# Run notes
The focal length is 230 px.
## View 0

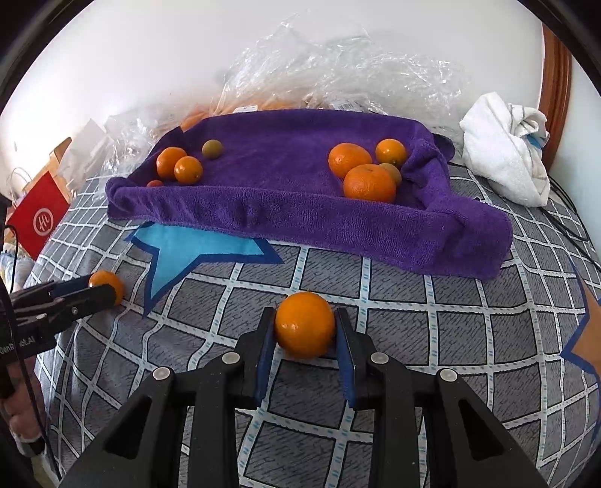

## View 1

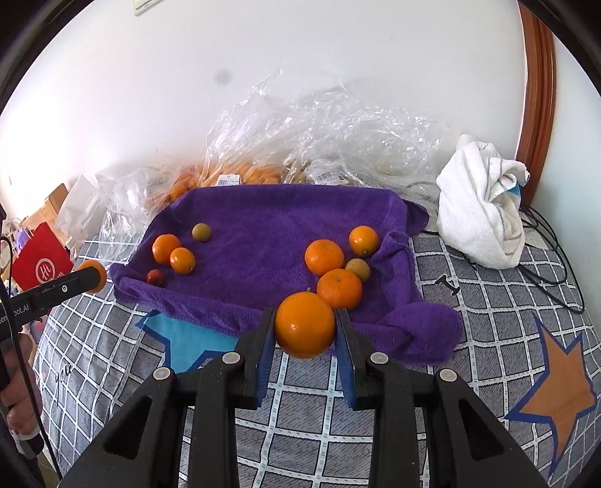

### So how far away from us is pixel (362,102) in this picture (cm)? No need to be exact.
33 cm.

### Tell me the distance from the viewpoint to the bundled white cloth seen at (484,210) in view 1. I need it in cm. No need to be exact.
20 cm.

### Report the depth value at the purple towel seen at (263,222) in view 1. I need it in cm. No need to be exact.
32 cm.

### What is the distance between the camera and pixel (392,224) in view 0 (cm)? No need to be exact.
13 cm.

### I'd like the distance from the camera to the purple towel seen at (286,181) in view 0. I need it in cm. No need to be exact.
21 cm.

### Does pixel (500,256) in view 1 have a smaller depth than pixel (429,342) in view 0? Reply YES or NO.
NO.

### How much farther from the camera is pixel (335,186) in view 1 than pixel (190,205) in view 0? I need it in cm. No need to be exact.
14 cm.

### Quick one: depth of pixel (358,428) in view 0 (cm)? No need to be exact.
9 cm.

